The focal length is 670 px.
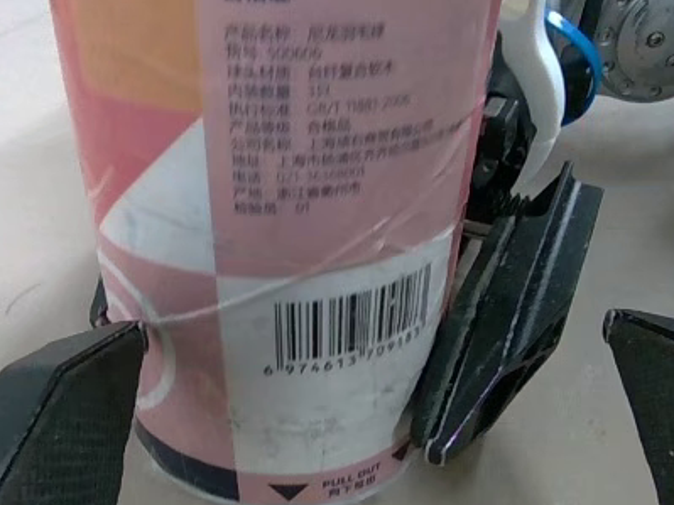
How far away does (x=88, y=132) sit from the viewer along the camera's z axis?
94 mm

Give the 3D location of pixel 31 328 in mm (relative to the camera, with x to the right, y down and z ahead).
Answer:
(-73, 18, 159)

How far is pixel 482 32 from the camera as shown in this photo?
3.54 inches

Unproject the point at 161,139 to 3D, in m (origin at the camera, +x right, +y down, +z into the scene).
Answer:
(-0.022, -0.014, 0.085)

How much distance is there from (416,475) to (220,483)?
3.7 centimetres

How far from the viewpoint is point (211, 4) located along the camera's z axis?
2.93 inches

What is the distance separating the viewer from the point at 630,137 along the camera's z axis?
0.261 meters

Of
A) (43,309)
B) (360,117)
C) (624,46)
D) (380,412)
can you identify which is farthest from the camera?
(624,46)

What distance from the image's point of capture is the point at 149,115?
0.275 feet

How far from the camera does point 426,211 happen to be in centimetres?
9.8

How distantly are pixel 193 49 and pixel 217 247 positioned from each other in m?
0.026

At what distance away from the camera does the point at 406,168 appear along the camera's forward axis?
90 mm

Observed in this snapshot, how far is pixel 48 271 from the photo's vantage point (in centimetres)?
17.8

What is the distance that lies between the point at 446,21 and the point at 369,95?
1.3 centimetres

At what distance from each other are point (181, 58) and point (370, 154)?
2.6 cm

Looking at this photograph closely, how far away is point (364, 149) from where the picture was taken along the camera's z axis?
8.5 cm

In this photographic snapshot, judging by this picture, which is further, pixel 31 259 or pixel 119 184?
pixel 31 259

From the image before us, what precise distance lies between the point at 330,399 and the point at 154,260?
1.40 inches

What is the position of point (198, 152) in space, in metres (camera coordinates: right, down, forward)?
(-0.017, -0.012, 0.084)

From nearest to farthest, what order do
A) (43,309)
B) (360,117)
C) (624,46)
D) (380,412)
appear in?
(360,117)
(380,412)
(43,309)
(624,46)

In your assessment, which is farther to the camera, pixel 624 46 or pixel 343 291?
pixel 624 46

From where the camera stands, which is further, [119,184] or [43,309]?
[43,309]

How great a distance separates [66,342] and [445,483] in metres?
0.073
